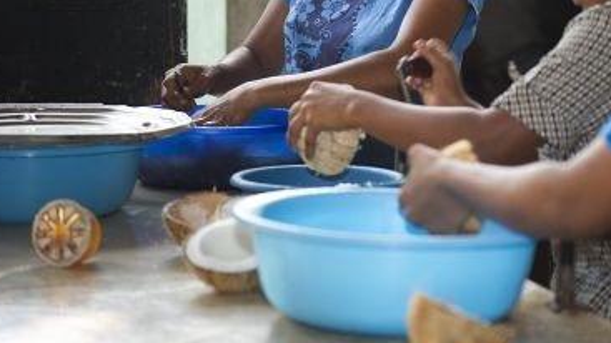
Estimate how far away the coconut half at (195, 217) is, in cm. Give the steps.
Edge pixels: (168, 236), (227, 193)
Actual size ≈ 12.3 cm
Size in pixels = sqrt((227 - 168)^2 + (236 - 193)^2) = 73 px
Focal length ≈ 1400 px
Distance from the camera = focal length * actual size / size in pixels = 1400 * 12.3 / 73 = 235.9 cm
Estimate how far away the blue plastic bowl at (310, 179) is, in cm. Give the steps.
Edge pixels: (229, 180), (399, 173)
Actual size ≈ 32.4 cm
Size in pixels = sqrt((399 - 229)^2 + (180 - 173)^2) = 170 px
Distance from the camera = focal length * actual size / size in pixels = 1400 * 32.4 / 170 = 266.8 cm
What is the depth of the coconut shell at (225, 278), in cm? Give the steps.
Edge pixels: (184, 263), (256, 268)
Actual size ≈ 10.6 cm
Size in pixels = sqrt((256 - 184)^2 + (268 - 263)^2) = 72 px
Distance from the camera = focal length * actual size / size in pixels = 1400 * 10.6 / 72 = 206.1 cm
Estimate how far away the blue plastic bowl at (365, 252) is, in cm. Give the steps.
Edge pixels: (251, 247), (535, 247)
Actual size ≈ 36.9 cm
Size in pixels = 535 - 251 = 284 px
Distance from the camera = focal length * actual size / size in pixels = 1400 * 36.9 / 284 = 181.9 cm
